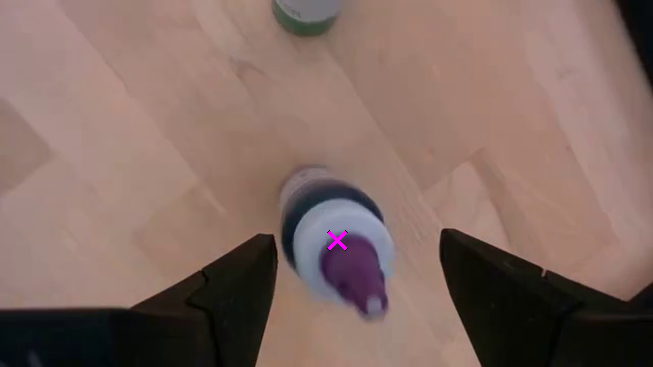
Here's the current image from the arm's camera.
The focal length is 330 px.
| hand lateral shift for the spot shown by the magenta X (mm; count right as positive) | -8 |
